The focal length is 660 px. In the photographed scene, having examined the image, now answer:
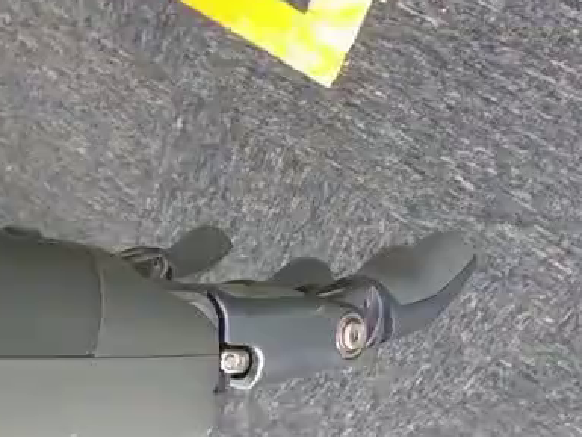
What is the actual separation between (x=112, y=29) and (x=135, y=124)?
124 millimetres

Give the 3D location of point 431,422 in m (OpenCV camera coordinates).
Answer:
(0.174, 0.251, 0.823)

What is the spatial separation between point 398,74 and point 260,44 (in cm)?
16.1

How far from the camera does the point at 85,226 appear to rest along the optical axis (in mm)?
983

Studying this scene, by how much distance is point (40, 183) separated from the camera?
0.99 metres

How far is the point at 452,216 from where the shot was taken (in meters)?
0.69

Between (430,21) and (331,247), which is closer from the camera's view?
(430,21)

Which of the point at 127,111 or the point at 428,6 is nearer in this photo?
the point at 428,6

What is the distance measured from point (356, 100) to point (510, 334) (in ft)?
1.00

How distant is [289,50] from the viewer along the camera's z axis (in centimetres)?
70.0

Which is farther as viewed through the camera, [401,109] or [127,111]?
[127,111]

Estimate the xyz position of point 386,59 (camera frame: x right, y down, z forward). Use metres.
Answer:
(0.096, -0.161, 0.653)

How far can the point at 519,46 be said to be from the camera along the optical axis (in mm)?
589

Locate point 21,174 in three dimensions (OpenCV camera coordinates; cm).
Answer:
(-41.5, -6.9, 100.7)

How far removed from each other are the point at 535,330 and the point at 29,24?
0.74 metres

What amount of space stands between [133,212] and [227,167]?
0.619 ft

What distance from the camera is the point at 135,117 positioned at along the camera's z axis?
0.84m

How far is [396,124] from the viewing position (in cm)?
67.7

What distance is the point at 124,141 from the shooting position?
0.87m

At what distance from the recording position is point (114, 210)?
0.94 meters

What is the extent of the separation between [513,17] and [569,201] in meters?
0.18
